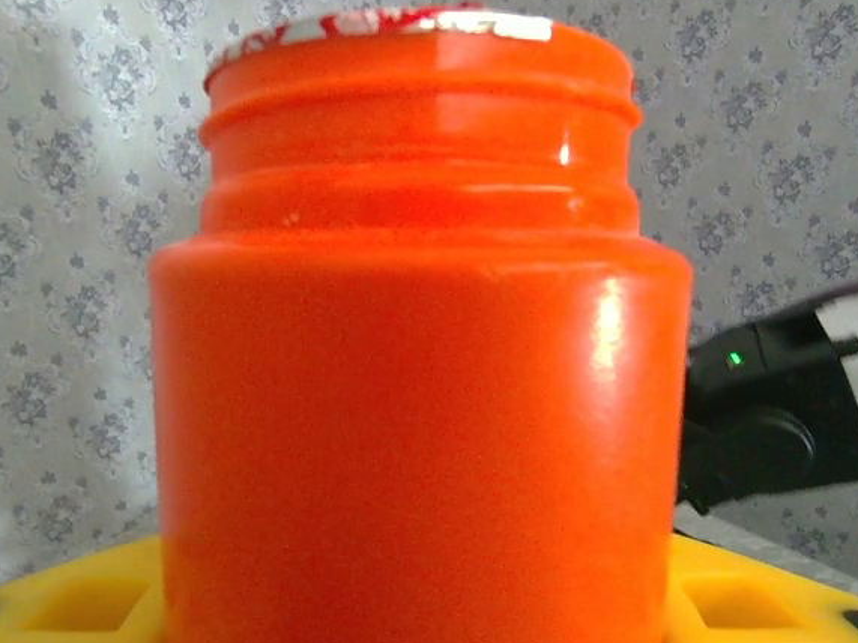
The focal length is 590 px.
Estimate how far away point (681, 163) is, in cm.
64.0
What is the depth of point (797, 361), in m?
0.237
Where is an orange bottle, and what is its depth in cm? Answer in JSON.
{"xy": [421, 320], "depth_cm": 4.6}
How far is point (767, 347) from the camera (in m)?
0.258
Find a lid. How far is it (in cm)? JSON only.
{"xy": [472, 18], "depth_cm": 5.0}
